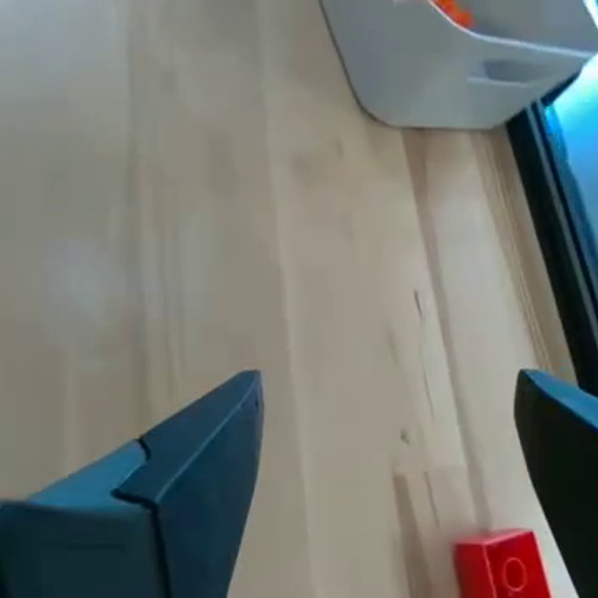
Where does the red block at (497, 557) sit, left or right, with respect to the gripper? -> Right
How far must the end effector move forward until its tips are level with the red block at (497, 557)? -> About 3.2 in
